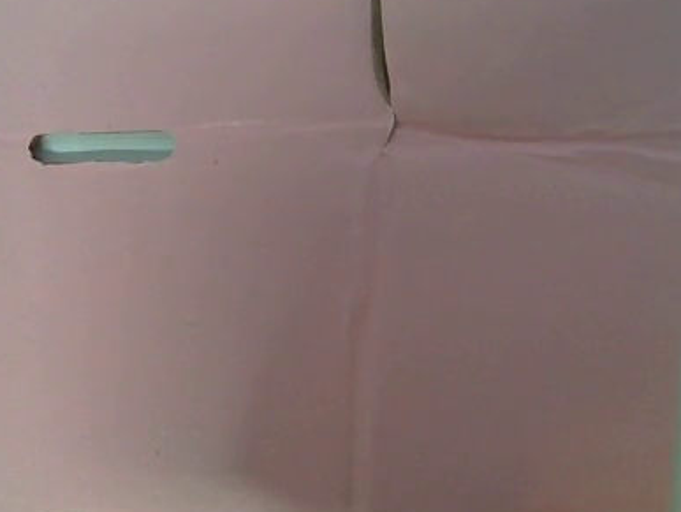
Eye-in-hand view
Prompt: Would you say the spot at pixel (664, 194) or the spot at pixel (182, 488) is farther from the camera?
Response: the spot at pixel (182, 488)

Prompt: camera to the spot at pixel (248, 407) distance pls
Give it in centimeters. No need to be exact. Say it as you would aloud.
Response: ten centimetres

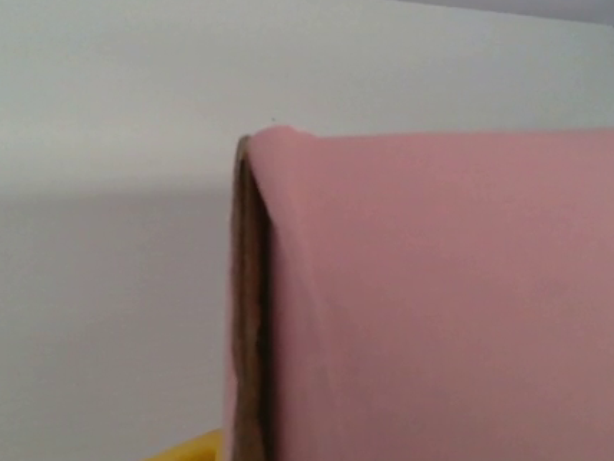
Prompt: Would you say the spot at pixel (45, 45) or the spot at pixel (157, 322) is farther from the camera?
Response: the spot at pixel (45, 45)

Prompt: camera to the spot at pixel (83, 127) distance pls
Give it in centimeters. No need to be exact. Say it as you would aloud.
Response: thirty-two centimetres

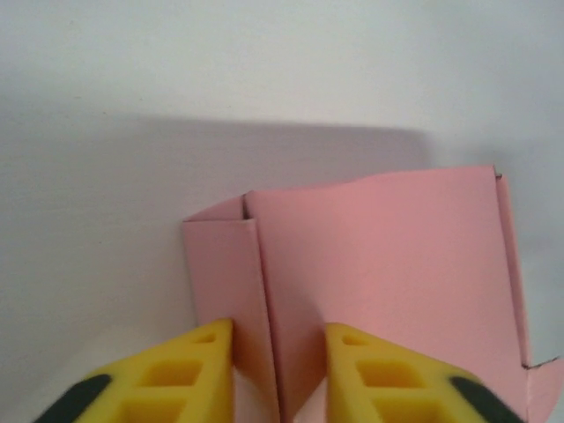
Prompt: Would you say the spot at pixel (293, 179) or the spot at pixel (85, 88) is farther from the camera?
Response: the spot at pixel (293, 179)

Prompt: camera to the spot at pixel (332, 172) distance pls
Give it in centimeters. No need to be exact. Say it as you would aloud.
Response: sixteen centimetres

